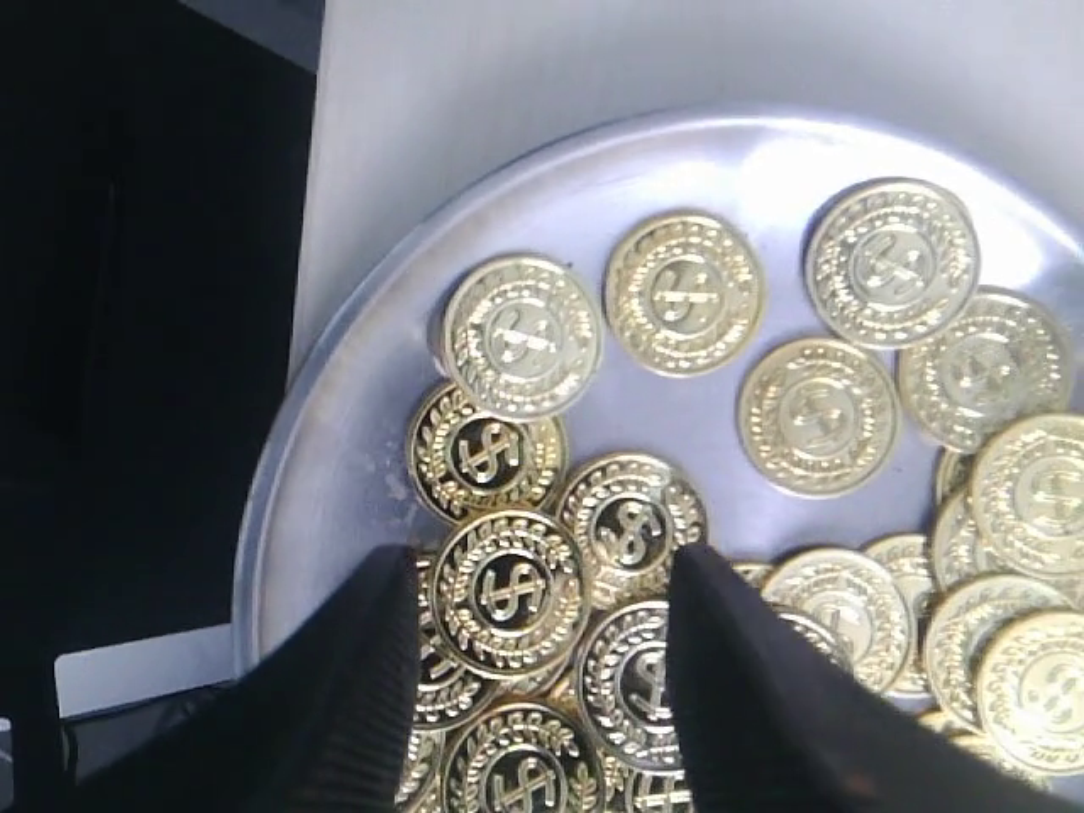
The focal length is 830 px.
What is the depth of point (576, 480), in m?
0.179
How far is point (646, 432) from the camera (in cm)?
18.0
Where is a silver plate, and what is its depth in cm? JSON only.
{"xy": [332, 498], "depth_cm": 17.3}
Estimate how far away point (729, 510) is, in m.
0.181
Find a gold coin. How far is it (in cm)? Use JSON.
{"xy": [818, 414], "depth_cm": 18.0}
